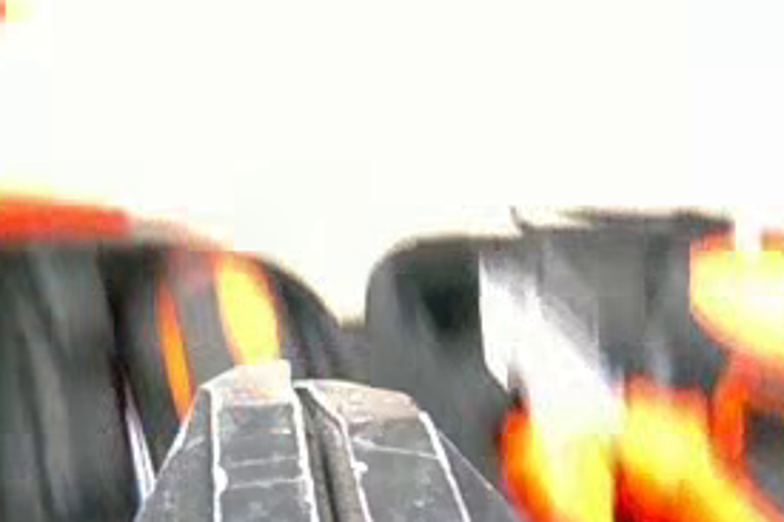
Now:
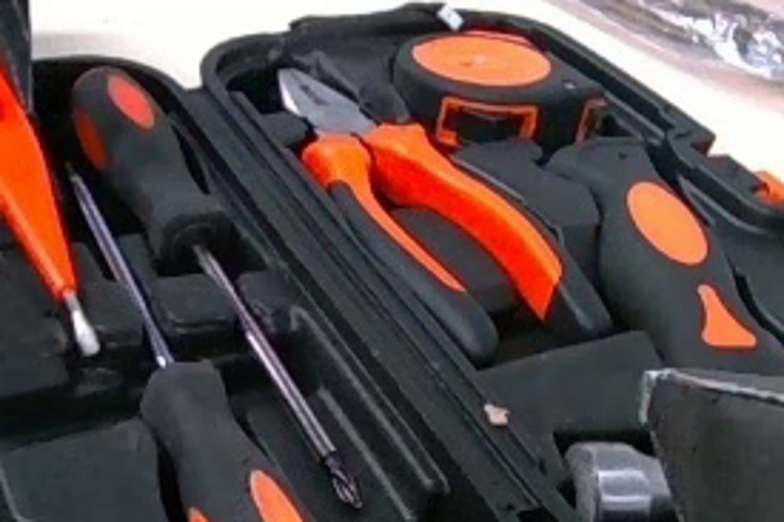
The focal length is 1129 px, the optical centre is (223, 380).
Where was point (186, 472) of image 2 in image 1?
out of view
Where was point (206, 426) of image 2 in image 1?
out of view
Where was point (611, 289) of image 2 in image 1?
out of view
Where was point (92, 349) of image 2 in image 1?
out of view
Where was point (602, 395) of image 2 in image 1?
out of view
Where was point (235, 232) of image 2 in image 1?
out of view
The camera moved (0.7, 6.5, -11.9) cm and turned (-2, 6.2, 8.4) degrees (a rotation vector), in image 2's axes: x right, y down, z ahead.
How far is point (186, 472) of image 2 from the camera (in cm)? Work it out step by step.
Match in image 1: out of view, so can't triangulate
Estimated depth ≈ 23.6 cm
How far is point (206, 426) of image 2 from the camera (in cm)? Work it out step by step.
Match in image 1: out of view, so can't triangulate
Estimated depth ≈ 24.4 cm
